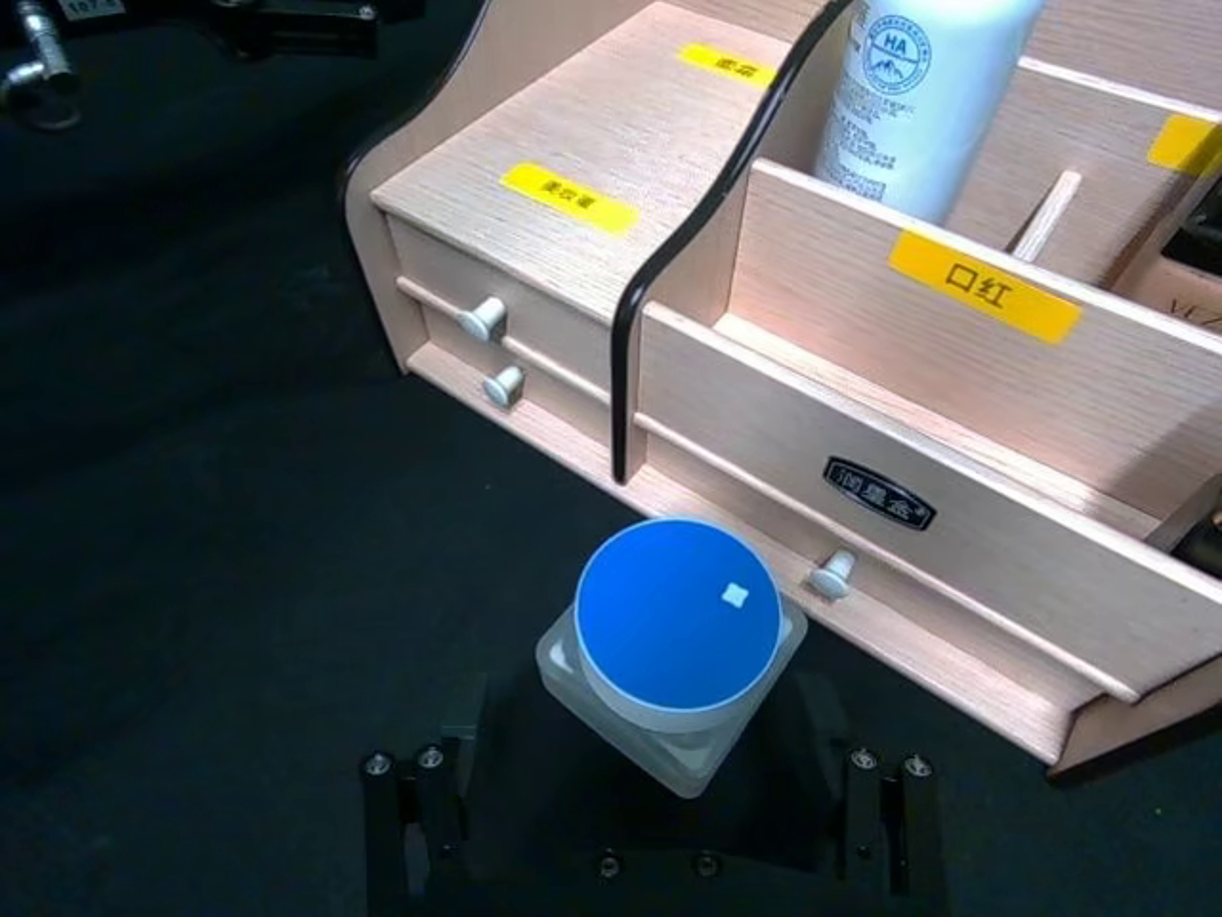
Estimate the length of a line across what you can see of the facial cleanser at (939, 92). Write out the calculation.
Physical size ≈ 4.2 cm
Edge pixels: (845, 54), (994, 115)
Apparent size = √((994 - 845)² + (115 - 54)²) = 161 px
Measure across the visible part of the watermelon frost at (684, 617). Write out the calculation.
Physical size ≈ 6.8 cm
Edge pixels: (604, 737), (737, 539)
Apparent size = √((737 - 604)² + (737 - 539)²) = 239 px
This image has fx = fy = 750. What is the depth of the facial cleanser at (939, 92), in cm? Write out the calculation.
Distance = focal length × physical size / apparent size = 750 × 4.2 / 161 = 19.6 cm
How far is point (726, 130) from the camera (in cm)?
26.8
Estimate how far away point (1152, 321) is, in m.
0.18
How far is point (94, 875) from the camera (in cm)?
21.0
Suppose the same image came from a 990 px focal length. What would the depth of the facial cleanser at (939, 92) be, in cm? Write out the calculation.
Distance = focal length × physical size / apparent size = 990 × 4.2 / 161 = 25.8 cm
